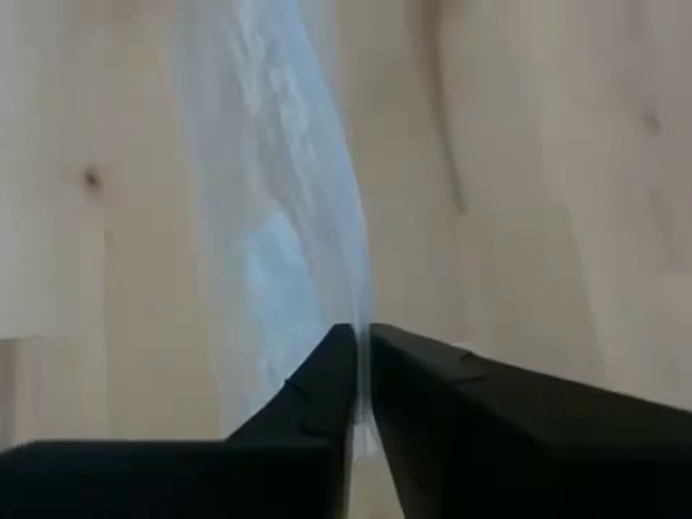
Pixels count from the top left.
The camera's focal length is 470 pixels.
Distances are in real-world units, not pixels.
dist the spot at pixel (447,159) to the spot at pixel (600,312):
3.0 inches
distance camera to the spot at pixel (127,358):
6.1 inches
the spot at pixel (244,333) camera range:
6.3 inches
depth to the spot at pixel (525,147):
7.0 inches
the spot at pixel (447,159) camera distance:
6.9 inches
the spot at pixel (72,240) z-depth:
6.5 inches
